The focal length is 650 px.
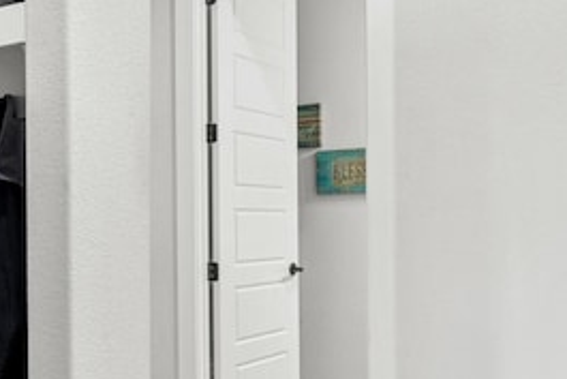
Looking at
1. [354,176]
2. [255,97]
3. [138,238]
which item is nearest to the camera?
[138,238]

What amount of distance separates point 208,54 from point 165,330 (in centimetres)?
118

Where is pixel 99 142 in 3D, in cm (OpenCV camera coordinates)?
(-40, -10, 137)

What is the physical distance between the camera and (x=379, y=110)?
8.02 feet

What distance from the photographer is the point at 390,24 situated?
245 cm

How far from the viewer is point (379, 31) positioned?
246 centimetres

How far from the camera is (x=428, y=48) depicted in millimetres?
2420

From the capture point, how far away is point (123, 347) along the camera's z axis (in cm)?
143

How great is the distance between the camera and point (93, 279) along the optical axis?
1.32 metres

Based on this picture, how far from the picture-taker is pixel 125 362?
1441 millimetres

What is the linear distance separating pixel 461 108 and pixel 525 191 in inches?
13.3

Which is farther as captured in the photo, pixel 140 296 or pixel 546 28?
pixel 546 28

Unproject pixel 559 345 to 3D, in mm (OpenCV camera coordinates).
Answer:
(830, 498, 2268)

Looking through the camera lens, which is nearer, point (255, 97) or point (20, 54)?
point (20, 54)

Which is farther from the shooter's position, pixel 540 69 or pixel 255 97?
pixel 255 97

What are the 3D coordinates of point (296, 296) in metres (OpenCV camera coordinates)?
(0.04, 0.55, 3.37)

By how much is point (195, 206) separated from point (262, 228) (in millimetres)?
486

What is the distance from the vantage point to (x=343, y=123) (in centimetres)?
384

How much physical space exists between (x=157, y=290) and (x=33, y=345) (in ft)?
4.78

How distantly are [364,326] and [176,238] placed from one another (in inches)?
55.9

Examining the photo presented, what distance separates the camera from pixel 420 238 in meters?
2.40

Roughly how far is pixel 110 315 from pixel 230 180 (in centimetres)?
149

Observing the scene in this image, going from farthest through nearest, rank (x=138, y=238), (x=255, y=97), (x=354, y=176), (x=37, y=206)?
(x=354, y=176) > (x=255, y=97) > (x=138, y=238) > (x=37, y=206)
